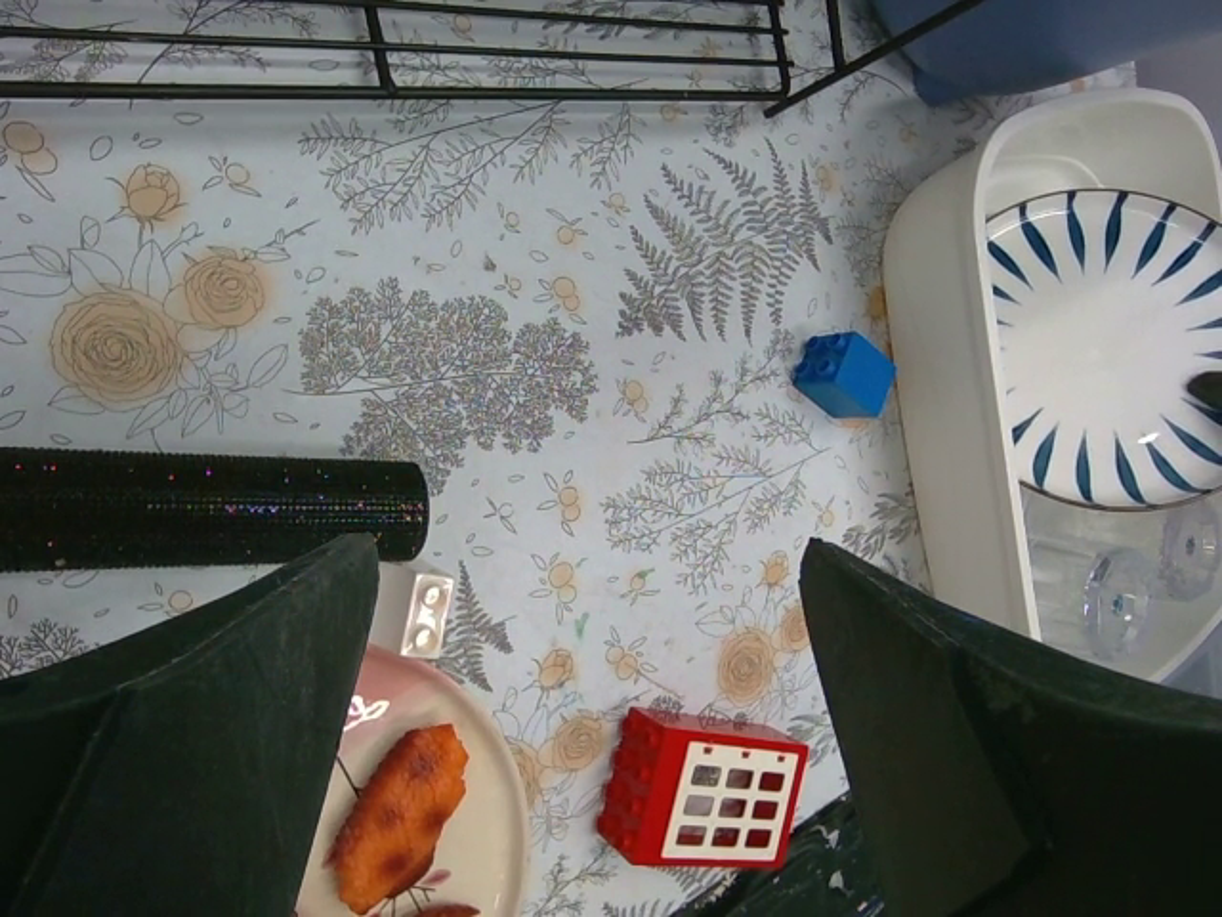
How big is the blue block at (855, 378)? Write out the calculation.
True span ~ 4.8 cm
Edge pixels: (804, 357), (886, 392)
Span in pixels = sqrt((886 - 804)**2 + (392 - 357)**2) = 89 px
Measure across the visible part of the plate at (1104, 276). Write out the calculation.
True span ~ 18.8 cm
Edge pixels: (1104, 190), (1104, 507)
Span in pixels = 507 - 190 = 317 px
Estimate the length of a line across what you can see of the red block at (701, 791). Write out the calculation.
True span ~ 6.6 cm
Edge pixels: (691, 865), (712, 723)
Span in pixels = sqrt((712 - 691)**2 + (865 - 723)**2) = 144 px
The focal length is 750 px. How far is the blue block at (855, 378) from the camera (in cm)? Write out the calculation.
Depth = focal length * true span / span in pixels = 750 * 4.8 / 89 = 40.4 cm
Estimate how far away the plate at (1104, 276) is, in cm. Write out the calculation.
Depth = focal length * true span / span in pixels = 750 * 18.8 / 317 = 44.5 cm
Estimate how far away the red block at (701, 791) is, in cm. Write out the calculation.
Depth = focal length * true span / span in pixels = 750 * 6.6 / 144 = 34.4 cm
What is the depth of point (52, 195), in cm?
24.8
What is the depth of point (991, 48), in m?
0.393
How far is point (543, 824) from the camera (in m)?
0.350
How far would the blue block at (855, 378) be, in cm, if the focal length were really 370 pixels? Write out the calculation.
Depth = focal length * true span / span in pixels = 370 * 4.8 / 89 = 20.0 cm
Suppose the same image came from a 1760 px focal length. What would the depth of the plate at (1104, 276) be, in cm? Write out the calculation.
Depth = focal length * true span / span in pixels = 1760 * 18.8 / 317 = 104.4 cm
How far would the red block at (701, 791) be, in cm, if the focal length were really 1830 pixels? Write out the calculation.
Depth = focal length * true span / span in pixels = 1830 * 6.6 / 144 = 83.9 cm
